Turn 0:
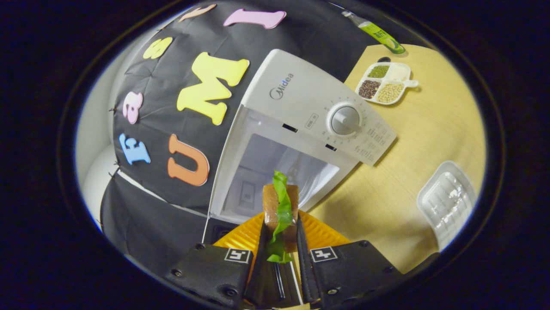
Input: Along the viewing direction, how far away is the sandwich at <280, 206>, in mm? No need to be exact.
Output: About 115mm from the camera.
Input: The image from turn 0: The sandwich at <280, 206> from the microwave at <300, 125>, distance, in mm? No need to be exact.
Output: ~103mm
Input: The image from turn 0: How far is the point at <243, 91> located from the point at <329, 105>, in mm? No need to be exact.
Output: They're about 494mm apart.
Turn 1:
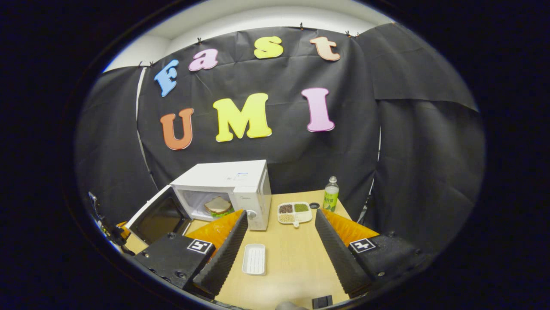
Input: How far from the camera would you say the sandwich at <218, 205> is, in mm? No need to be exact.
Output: Close to 604mm.
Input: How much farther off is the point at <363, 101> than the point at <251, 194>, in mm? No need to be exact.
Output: 263mm farther.
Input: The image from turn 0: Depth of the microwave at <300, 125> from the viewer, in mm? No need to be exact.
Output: 155mm or so.
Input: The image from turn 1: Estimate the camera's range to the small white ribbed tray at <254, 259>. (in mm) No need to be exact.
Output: Somewhere near 347mm.
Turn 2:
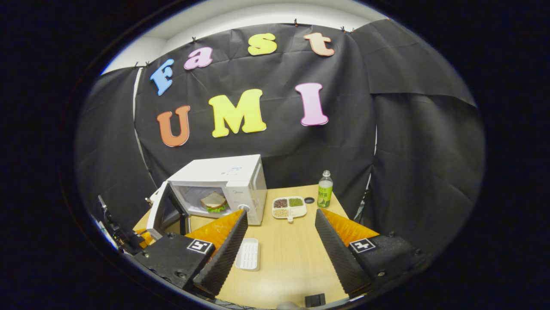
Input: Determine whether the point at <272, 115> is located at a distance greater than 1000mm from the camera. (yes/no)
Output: no
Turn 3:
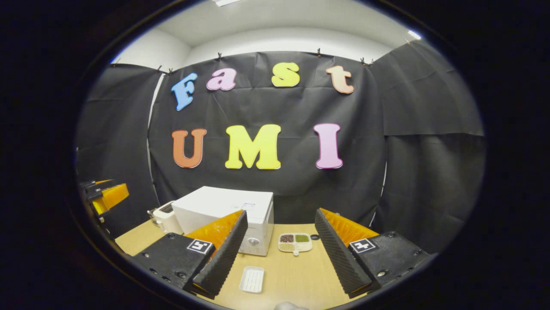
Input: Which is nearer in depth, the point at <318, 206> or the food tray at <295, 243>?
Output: The nearer one is the food tray at <295, 243>.
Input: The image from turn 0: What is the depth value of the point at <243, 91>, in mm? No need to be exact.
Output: I'd say 510mm.
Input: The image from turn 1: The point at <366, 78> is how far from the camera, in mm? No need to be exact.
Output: Close to 632mm.
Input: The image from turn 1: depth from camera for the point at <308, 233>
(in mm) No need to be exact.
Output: Approximately 480mm.
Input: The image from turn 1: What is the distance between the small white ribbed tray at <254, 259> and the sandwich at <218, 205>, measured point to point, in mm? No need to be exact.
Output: Looks like 359mm.
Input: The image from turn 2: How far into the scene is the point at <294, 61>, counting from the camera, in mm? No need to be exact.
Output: Roughly 658mm.
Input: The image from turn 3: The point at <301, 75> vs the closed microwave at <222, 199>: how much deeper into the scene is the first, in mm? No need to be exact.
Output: The point at <301, 75> is 205mm farther back.
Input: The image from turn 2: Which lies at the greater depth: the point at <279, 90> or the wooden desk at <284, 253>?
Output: The point at <279, 90> is more distant.
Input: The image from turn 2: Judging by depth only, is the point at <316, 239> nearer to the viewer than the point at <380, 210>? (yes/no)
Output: yes
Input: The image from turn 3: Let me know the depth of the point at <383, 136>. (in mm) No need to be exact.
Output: About 739mm.
